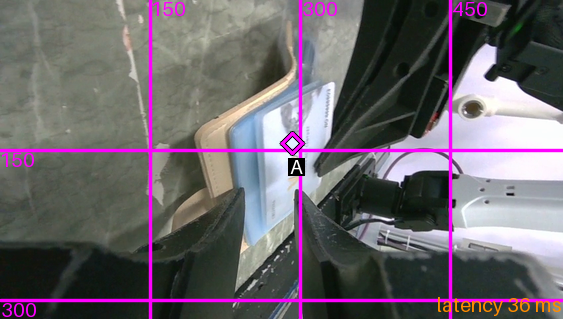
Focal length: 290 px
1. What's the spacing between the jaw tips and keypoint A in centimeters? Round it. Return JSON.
{"value_cm": 3}
